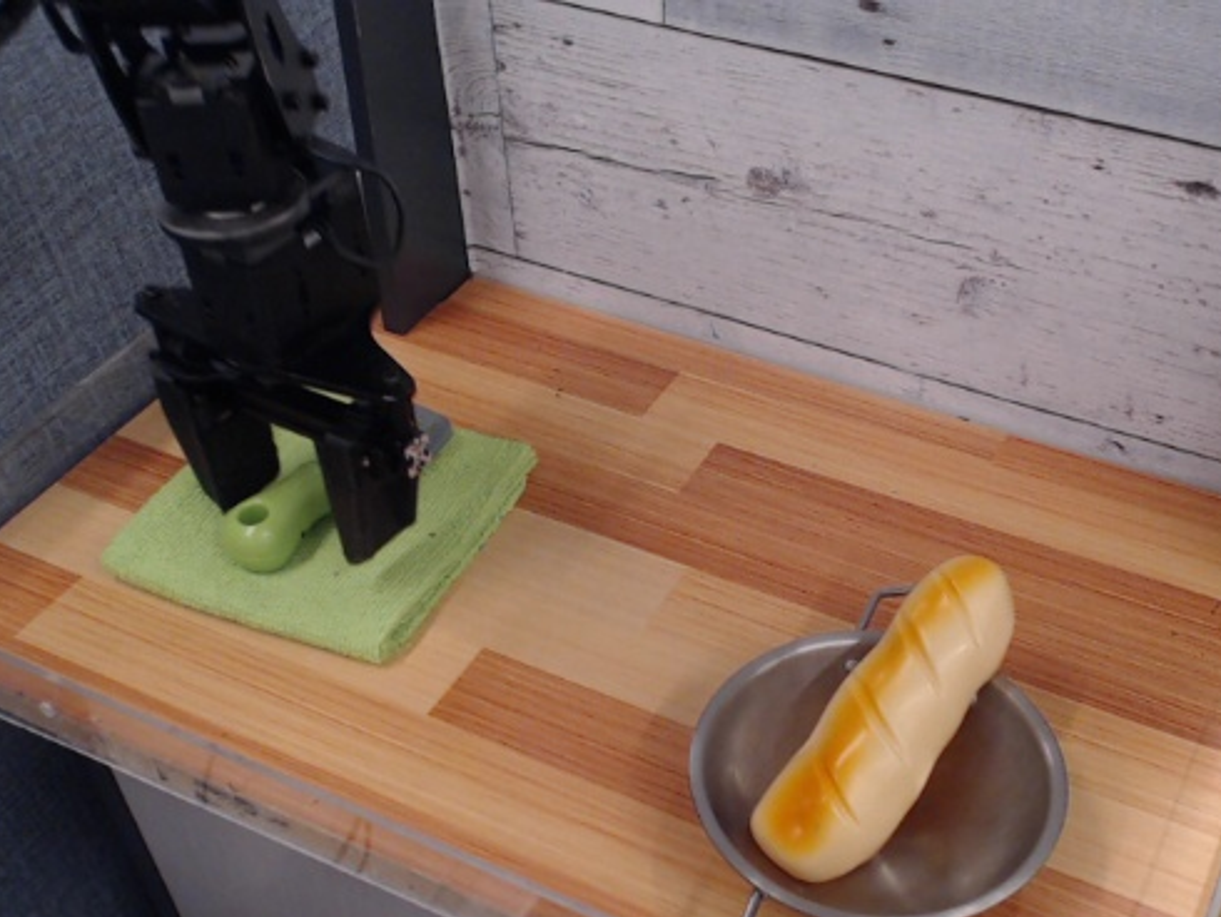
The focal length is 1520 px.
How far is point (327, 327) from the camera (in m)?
0.43
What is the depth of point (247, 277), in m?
0.40
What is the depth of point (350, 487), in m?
0.43
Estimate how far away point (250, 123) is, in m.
0.38
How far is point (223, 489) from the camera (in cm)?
47.8
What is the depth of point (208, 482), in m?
0.47
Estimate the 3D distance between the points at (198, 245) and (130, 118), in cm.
3.5
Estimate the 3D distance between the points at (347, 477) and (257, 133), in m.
0.10
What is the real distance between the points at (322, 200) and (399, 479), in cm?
8.6
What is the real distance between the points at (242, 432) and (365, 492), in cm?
6.9
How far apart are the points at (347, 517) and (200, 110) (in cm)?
12.0
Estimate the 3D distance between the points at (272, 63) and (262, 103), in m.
0.02
